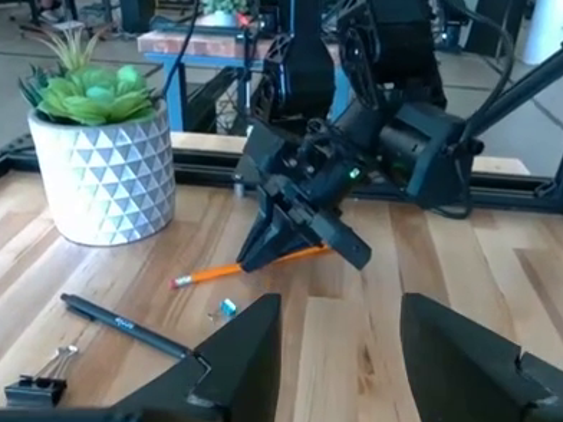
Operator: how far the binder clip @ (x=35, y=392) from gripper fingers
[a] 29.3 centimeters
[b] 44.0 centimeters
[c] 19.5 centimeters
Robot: a
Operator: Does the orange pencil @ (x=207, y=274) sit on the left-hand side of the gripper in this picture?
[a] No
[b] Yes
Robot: b
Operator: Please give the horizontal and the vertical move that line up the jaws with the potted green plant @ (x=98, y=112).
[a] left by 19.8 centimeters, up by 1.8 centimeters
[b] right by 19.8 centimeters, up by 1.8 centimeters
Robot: a
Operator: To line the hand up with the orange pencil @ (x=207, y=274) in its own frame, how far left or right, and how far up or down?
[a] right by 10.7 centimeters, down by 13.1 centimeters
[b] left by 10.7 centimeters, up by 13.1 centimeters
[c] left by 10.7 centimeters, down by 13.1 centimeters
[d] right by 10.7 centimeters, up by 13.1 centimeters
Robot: c
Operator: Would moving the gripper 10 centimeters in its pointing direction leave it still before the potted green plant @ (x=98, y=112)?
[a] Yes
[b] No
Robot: a
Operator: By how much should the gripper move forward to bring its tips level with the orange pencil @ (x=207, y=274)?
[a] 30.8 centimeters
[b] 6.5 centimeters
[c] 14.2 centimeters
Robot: a
